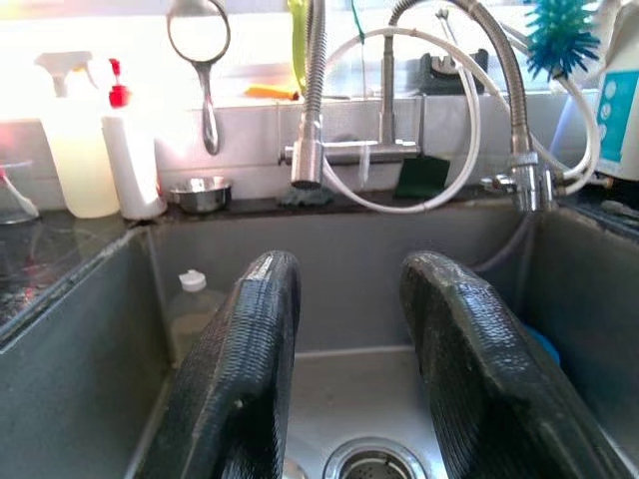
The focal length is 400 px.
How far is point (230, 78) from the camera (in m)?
0.575
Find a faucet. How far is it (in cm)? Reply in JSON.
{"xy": [526, 180], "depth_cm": 35.2}
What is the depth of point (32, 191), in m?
0.536
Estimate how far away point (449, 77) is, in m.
0.555
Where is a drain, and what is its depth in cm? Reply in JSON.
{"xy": [373, 458], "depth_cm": 43.7}
